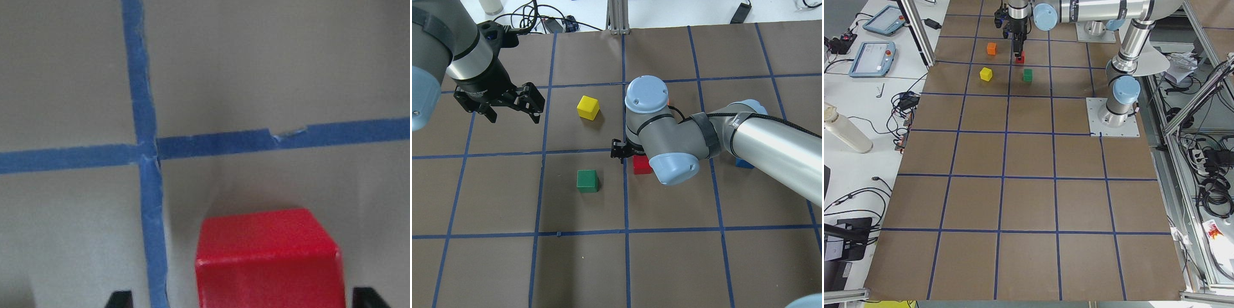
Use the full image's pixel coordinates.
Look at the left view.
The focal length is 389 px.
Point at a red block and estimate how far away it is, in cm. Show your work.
Location: (268, 277)
Endpoints: (197, 292), (344, 283)
Apparent span = √((344 - 197)² + (292 - 283)²) = 147 px
Physical span ≈ 4.9 cm
Depth = focal length × physical span / apparent span = 389 × 4.9 / 147 = 13.0 cm
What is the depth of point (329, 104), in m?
0.17
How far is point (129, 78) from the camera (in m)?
0.17
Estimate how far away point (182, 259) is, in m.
0.18
